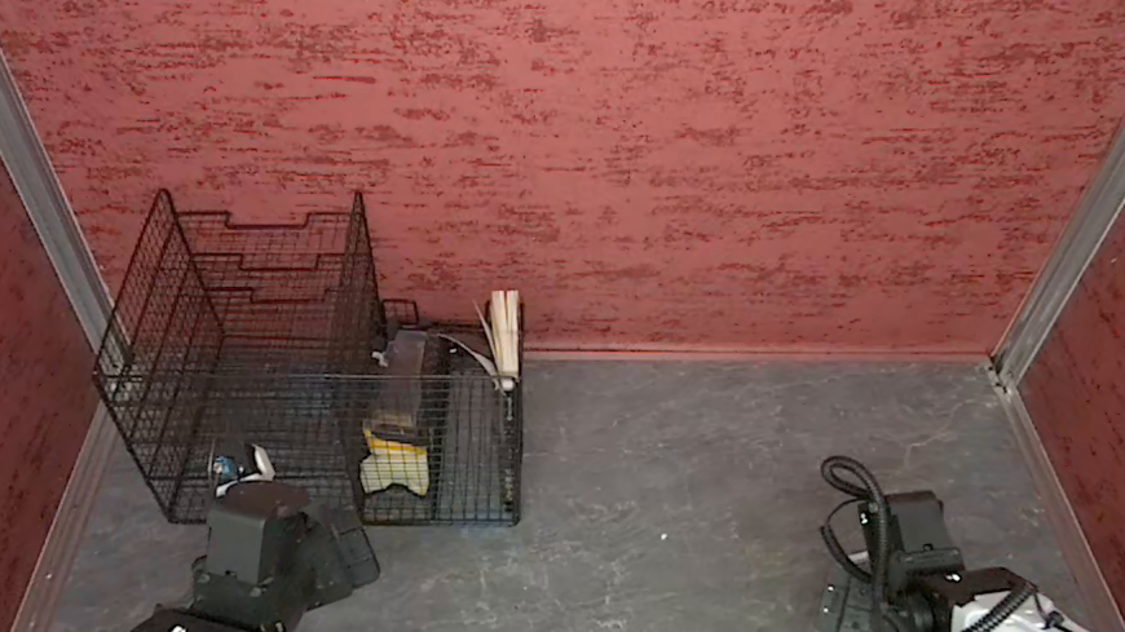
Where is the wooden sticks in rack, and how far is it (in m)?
(503, 317), 0.989 m
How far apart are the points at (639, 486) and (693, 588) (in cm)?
14.6
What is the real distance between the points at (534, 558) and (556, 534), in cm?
4.0
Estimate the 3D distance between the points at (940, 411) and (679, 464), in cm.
35.5
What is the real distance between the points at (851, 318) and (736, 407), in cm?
19.7
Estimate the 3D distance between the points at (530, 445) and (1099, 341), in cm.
68.5
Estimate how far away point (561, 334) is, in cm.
124.7
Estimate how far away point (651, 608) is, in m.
1.009
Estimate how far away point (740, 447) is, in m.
1.153
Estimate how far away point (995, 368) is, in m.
1.266
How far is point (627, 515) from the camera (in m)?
1.083
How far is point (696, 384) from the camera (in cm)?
122.2
